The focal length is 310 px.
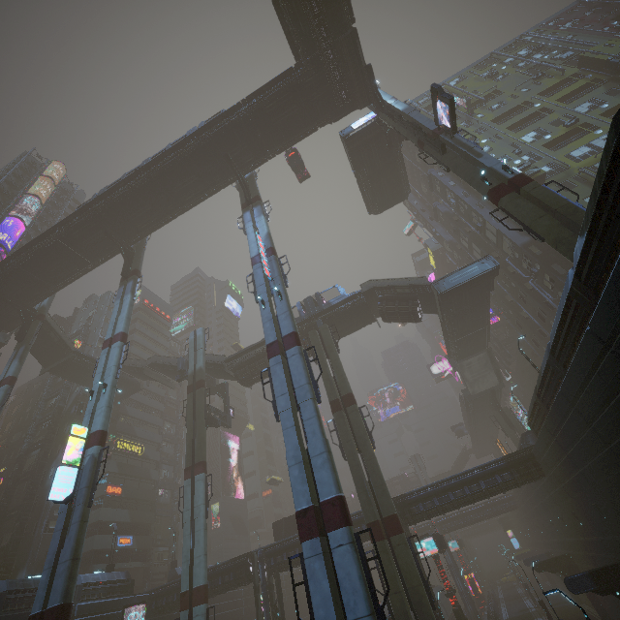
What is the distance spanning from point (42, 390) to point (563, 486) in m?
69.1

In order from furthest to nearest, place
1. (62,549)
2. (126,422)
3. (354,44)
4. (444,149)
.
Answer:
(126,422) > (354,44) > (444,149) > (62,549)

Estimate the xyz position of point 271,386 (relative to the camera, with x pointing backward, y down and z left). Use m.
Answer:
(-17.62, 4.32, 2.18)

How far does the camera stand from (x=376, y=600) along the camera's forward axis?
10.7 m

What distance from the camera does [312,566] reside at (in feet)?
38.7

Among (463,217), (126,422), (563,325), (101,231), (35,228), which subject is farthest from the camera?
(35,228)

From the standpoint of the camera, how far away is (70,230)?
32.9m

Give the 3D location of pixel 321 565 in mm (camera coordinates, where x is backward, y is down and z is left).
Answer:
(-11703, 9637, -421)

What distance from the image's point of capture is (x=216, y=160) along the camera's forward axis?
31.4 meters

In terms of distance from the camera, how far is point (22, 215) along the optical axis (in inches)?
2073

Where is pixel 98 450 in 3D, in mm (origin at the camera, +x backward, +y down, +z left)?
(-20594, 9364, 14062)

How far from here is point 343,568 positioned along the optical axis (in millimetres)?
11359

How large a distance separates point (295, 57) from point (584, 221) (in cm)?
2829

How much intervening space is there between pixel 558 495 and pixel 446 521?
1203 inches

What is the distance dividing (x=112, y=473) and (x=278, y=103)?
5198cm

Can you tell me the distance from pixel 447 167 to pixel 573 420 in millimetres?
17043

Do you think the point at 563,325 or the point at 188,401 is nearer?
the point at 563,325

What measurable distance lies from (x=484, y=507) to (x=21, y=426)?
7237 centimetres

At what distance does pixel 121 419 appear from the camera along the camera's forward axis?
4972 centimetres

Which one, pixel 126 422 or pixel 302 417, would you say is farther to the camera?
pixel 126 422

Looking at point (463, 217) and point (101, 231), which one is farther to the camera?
point (463, 217)

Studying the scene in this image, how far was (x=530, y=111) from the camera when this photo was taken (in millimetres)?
37438

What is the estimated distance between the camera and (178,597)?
3042cm
